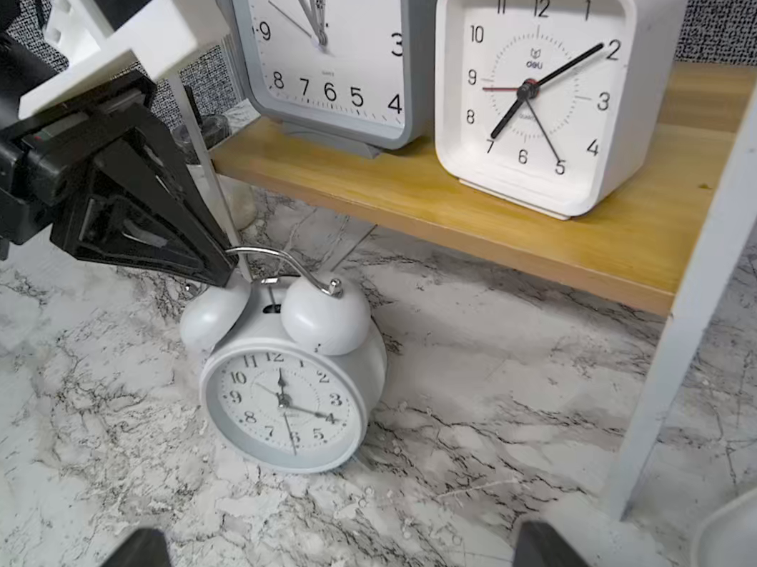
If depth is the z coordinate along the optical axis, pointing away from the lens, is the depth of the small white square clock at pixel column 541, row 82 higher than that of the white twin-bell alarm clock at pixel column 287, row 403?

No

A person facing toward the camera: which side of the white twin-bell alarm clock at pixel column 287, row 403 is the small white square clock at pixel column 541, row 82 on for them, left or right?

Left

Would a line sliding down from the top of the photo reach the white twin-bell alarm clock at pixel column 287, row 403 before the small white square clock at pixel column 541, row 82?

No

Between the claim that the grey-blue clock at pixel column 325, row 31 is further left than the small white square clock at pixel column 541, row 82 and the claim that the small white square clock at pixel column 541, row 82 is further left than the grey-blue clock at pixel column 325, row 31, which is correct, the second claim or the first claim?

The first claim

